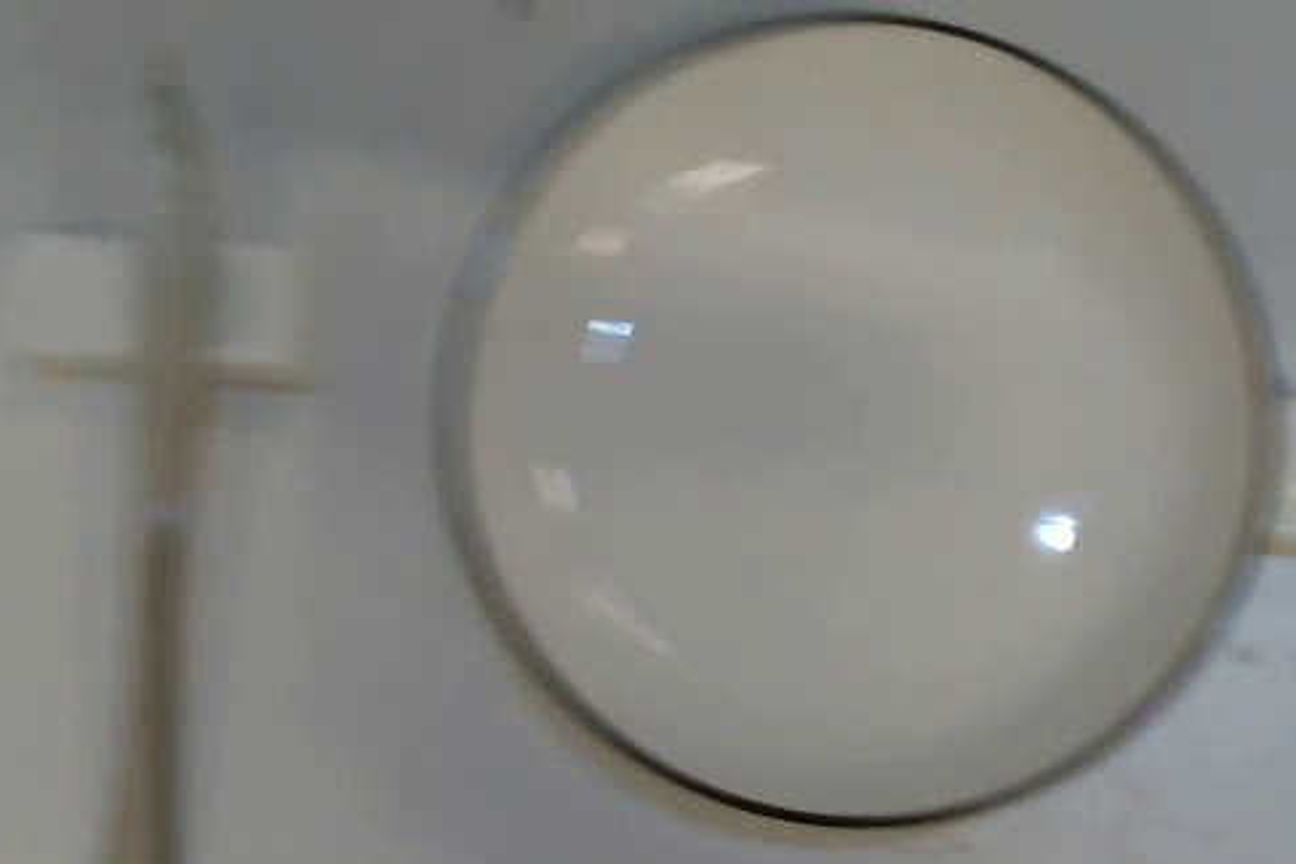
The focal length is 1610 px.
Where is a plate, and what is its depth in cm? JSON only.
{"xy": [854, 425], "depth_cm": 38.9}
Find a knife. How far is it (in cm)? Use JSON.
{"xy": [166, 508], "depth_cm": 40.9}
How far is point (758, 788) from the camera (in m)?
0.373
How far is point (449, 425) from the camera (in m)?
0.404
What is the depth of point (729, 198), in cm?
39.1
